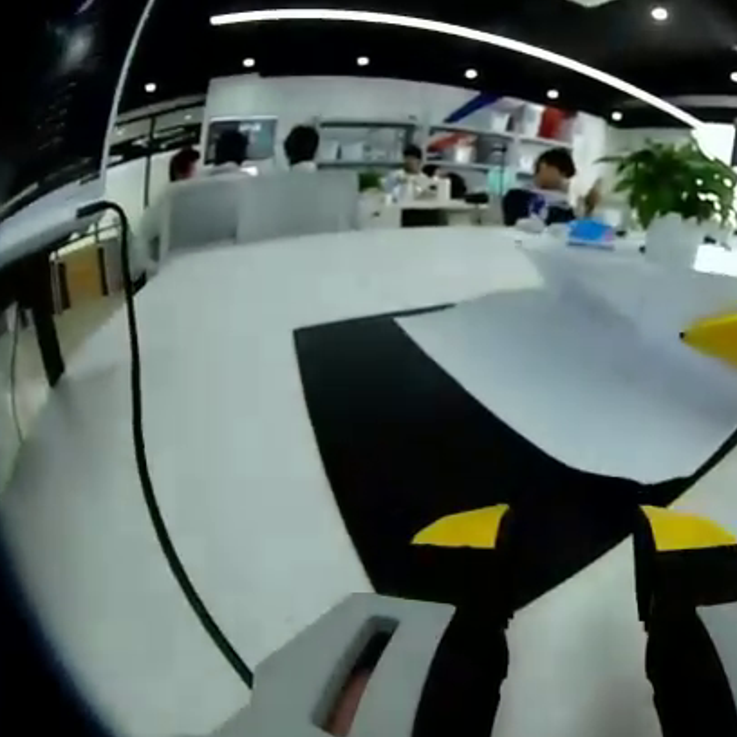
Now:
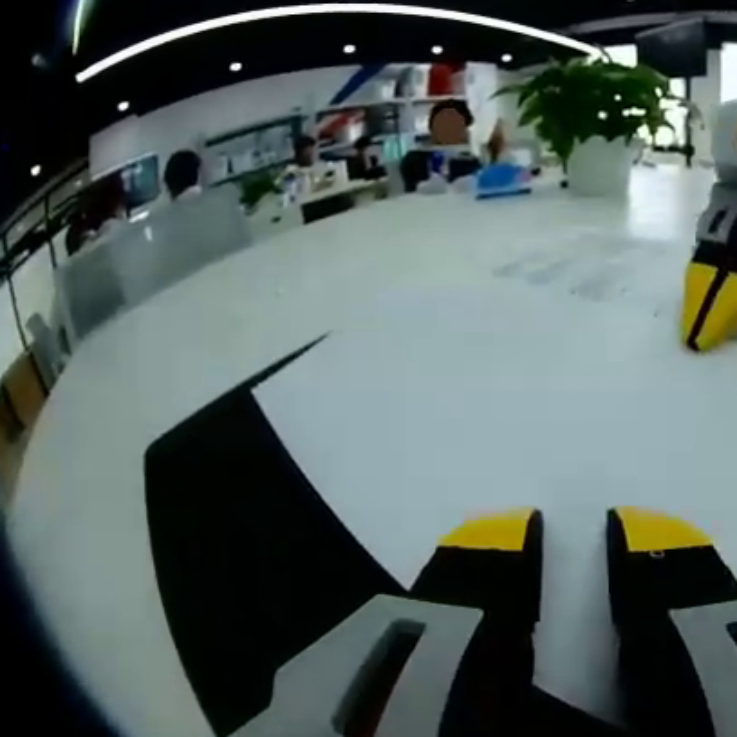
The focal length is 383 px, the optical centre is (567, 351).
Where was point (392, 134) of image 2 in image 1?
[497, 165]
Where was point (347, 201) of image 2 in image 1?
[444, 217]
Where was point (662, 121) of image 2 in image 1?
[731, 211]
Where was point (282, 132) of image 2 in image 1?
[394, 135]
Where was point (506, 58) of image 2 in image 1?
[616, 116]
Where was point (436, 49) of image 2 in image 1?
[551, 93]
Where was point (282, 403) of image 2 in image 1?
[420, 329]
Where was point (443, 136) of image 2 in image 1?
[545, 181]
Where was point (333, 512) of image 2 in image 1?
[455, 376]
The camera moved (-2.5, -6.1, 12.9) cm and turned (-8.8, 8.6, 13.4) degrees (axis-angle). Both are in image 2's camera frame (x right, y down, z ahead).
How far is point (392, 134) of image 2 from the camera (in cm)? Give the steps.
Same point in image 1: (497, 165)
Lens distortion: too large to triangulate
Depth by eye ≈ 349.0 cm
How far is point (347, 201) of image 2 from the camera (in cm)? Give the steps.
Same point in image 1: (444, 217)
Lens distortion: too large to triangulate
Depth by eye ≈ 277.8 cm
